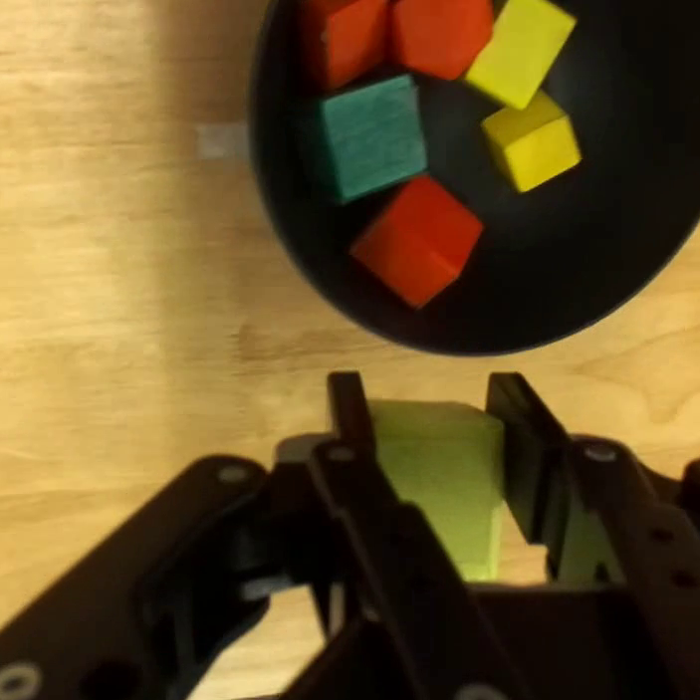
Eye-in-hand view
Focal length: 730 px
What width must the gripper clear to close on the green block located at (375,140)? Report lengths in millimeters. around 41 millimeters
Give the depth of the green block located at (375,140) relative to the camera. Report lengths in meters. around 0.271 meters
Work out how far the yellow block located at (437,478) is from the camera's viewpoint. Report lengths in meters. around 0.150 meters
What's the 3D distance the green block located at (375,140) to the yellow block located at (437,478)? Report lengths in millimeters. around 161 millimeters
